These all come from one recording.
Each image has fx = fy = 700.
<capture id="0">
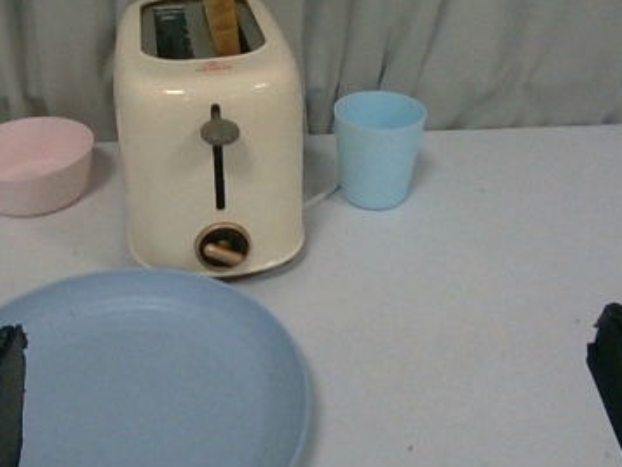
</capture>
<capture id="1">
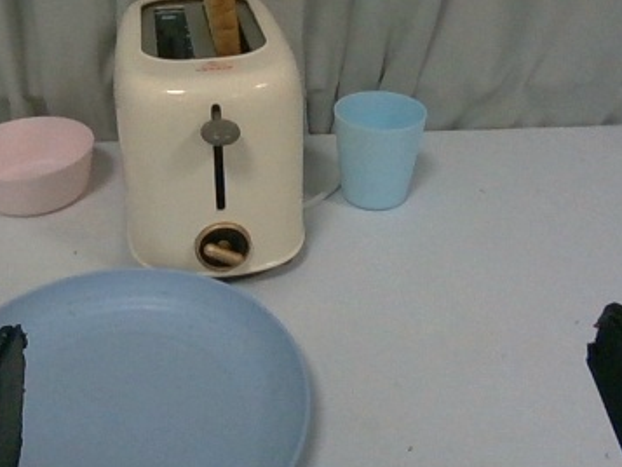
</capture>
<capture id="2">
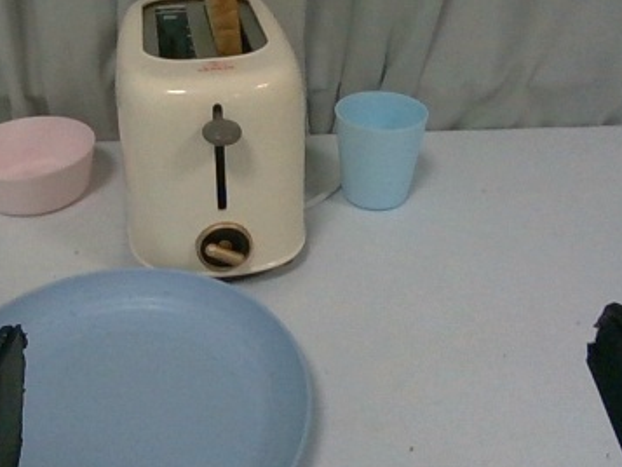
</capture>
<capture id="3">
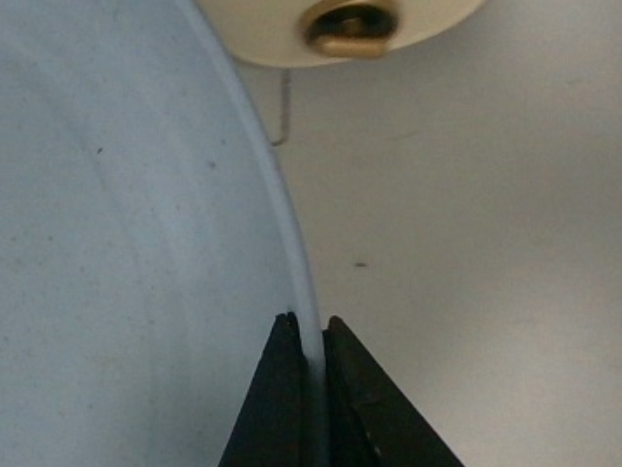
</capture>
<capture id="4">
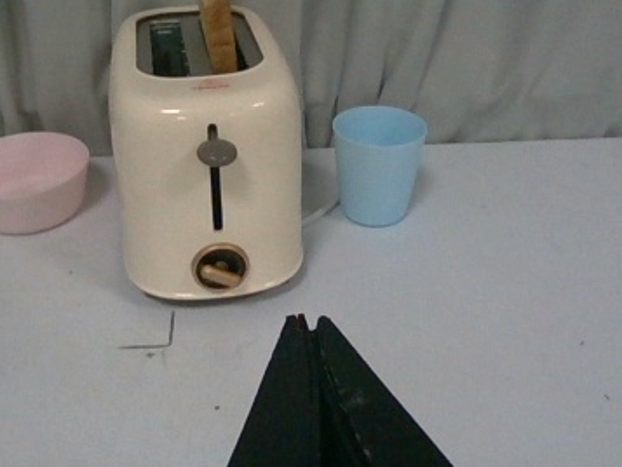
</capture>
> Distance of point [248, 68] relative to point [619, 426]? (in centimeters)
Approx. 32.0 centimeters.
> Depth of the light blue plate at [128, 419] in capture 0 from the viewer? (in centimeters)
Approx. 40.8 centimeters.
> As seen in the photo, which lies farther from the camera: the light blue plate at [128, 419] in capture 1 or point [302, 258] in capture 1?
Point [302, 258] in capture 1.
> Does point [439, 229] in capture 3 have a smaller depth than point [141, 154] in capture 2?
Yes.
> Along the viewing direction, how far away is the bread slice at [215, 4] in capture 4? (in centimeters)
Approx. 46.2 centimeters.
